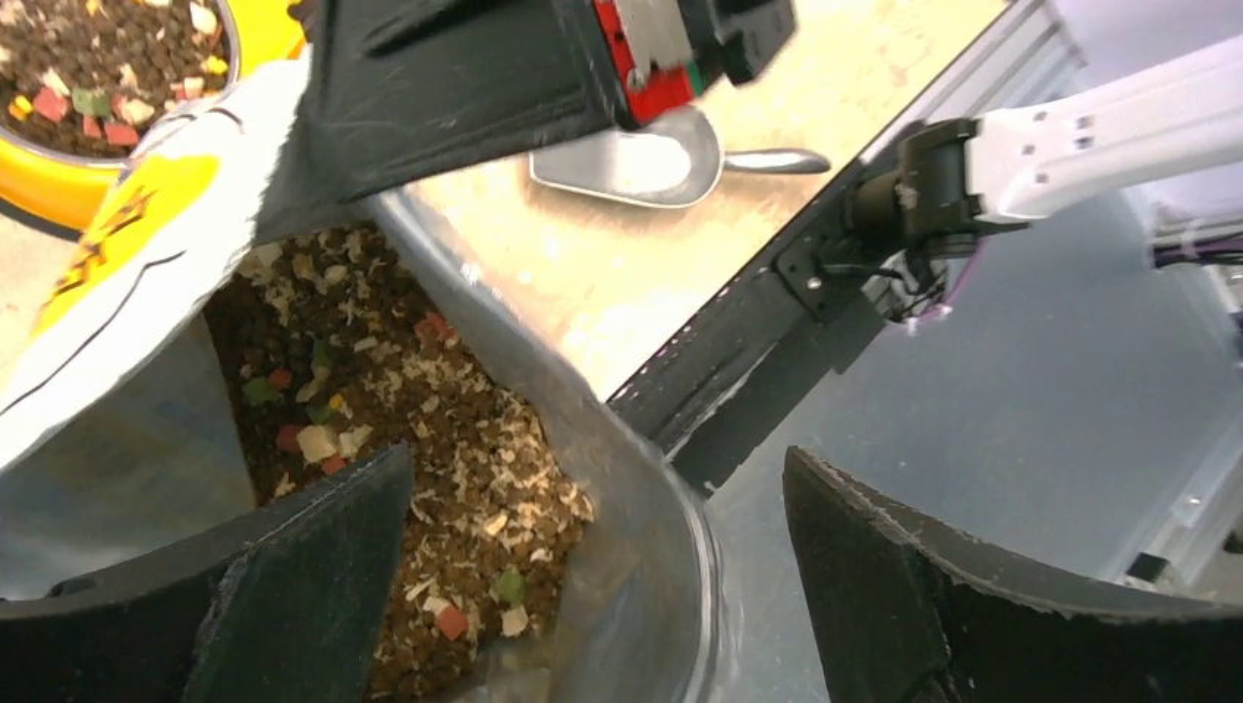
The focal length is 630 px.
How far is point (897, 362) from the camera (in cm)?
54.6
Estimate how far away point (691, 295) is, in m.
0.494
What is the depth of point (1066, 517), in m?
0.611
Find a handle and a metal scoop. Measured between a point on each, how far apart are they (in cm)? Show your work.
Handle: at (796, 161), depth ≈ 48.0 cm
Metal scoop: at (654, 167), depth ≈ 48.0 cm
Difference in the image plane ≈ 10.9 cm
Depth difference = 48.0 - 48.0 = 0.0 cm
Distance = √(difference in the image plane² + depth difference²) = √(10.9² + 0.0²) = 10.9 cm
